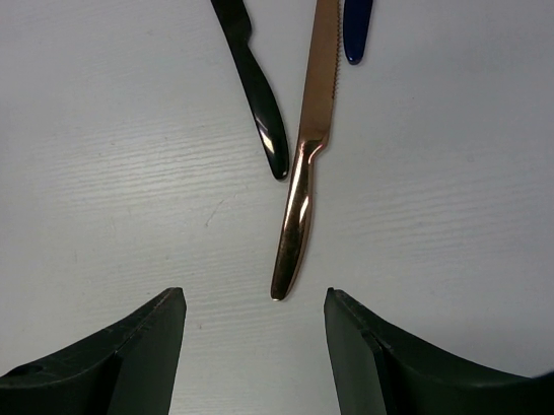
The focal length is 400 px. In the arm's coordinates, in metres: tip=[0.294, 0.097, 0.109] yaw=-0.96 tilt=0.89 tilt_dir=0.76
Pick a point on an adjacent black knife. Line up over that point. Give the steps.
Adjacent black knife: pixel (236, 41)
Going straight down, the gripper lands at: (286, 278)
Gap right in the picture: about -0.030 m
Gap up in the picture: about 0.154 m
Picture right, in the arm's axes = (cos(yaw), sin(yaw)) = (cos(-0.96), sin(-0.96)) = (0.574, -0.819)
Picture up, in the arm's axes = (-sin(yaw), cos(yaw)) = (0.819, 0.574)
Move = gap right * picture right + gap up * picture up = -0.030 * (0.574, -0.819) + 0.154 * (0.819, 0.574) = (0.109, 0.113) m
New position = tip + move = (0.294, 0.097) + (0.109, 0.113) = (0.403, 0.210) m
Length of the move = sqrt(0.109^2 + 0.113^2) = 0.157 m
Lined up already (within 0.02 m)? 0.157 >= 0.02, so no
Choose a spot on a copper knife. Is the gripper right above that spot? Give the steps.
Copper knife: pixel (324, 46)
Going straight down, the gripper lands at: (286, 278)
Gap right in the picture: about 0.025 m
Gap up in the picture: about 0.145 m
Picture right, in the arm's axes = (cos(yaw), sin(yaw)) = (cos(-0.96), sin(-0.96)) = (0.574, -0.819)
Picture up, in the arm's axes = (-sin(yaw), cos(yaw)) = (0.819, 0.574)
Move = gap right * picture right + gap up * picture up = 0.025 * (0.574, -0.819) + 0.145 * (0.819, 0.574) = (0.133, 0.063) m
New position = tip + move = (0.294, 0.097) + (0.133, 0.063) = (0.427, 0.160) m
Length of the move = sqrt(0.133^2 + 0.063^2) = 0.147 m
Lined up (within 0.02 m)? 0.147 >= 0.02, so no
